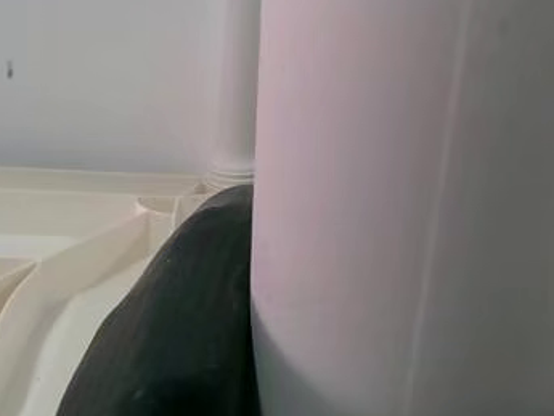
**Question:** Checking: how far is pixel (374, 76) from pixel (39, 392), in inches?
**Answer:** 11.2 in or so.

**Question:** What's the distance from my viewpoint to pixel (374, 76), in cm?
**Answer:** 5.2 cm.

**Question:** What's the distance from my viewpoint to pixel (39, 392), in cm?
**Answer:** Its depth is about 29.8 cm.

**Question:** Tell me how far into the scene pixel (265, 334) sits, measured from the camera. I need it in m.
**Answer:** Maybe 0.064 m.

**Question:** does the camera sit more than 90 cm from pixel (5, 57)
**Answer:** Nope

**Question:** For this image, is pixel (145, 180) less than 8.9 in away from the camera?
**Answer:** Nope

